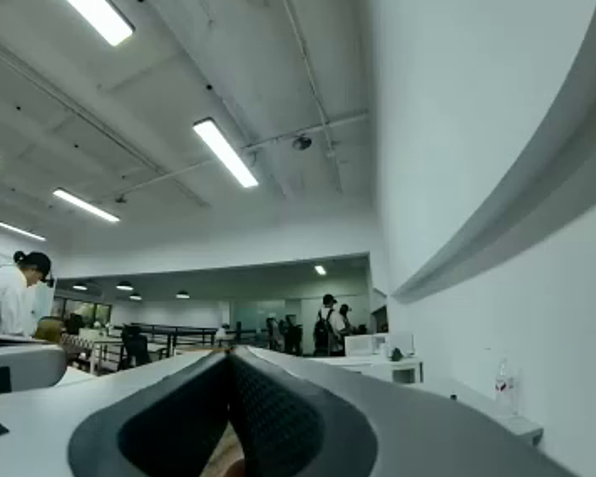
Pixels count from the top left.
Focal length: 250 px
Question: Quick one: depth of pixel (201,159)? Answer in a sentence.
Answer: Pixel (201,159) lies at roughly 324.6 centimeters from the camera.

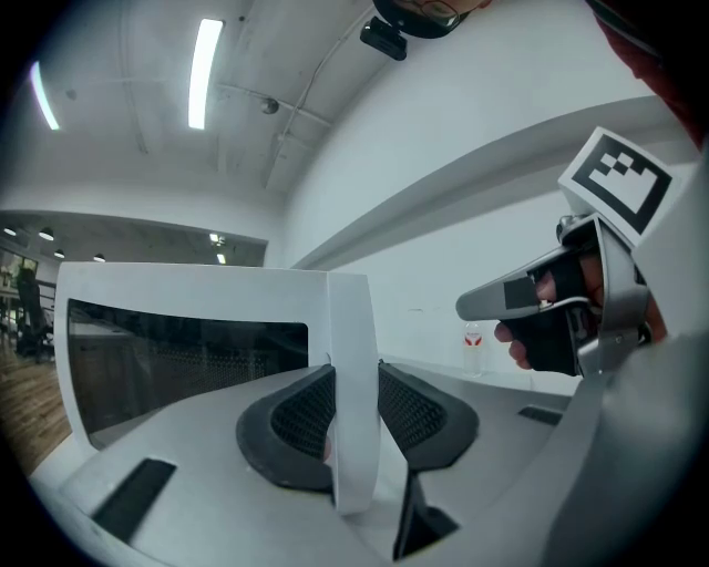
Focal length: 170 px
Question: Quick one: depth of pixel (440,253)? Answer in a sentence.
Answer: Pixel (440,253) lies at roughly 66.1 centimeters from the camera.

